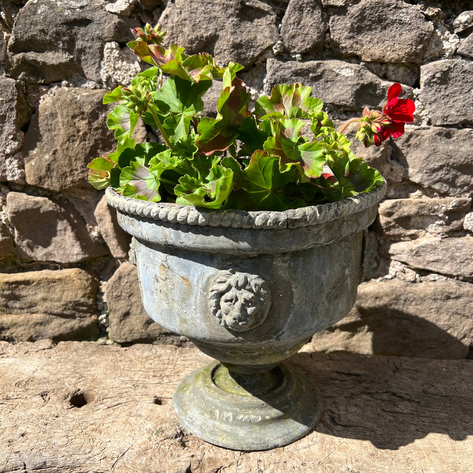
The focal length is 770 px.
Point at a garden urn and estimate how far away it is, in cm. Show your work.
Location: (249, 305)
Edge pixels: (240, 449), (255, 212)
Span in pixels = √((255 - 240)² + (449 - 212)²) = 237 px
Physical span ≈ 30.2 cm
Depth = focal length · physical span / span in pixels = 770 · 30.2 / 237 = 98.1 cm
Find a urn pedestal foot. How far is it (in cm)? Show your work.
Location: (247, 406)
Edge pixels: (172, 403), (321, 409)
Span in pixels = √((321 - 172)² + (409 - 403)²) = 149 px
Physical span ≈ 21.8 cm
Depth = focal length · physical span / span in pixels = 770 · 21.8 / 149 = 112.7 cm
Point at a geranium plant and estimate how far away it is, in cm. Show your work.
Location: (232, 138)
Edge pixels: (107, 124), (397, 136)
Span in pixels = √((397 - 107)² + (136 - 124)²) = 290 px
Physical span ≈ 36.4 cm
Depth = focal length · physical span / span in pixels = 770 · 36.4 / 290 = 96.6 cm
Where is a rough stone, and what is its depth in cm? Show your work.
Location: (333, 82)
Edge pixels: (267, 68), (411, 94)
Span in pixels = √((411 - 267)² + (94 - 68)²) = 146 px
Physical span ≈ 22.1 cm
Depth = focal length · physical span / span in pixels = 770 · 22.1 / 146 = 116.6 cm
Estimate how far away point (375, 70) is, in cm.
117.5
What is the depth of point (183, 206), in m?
0.93
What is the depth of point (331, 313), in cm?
101.3
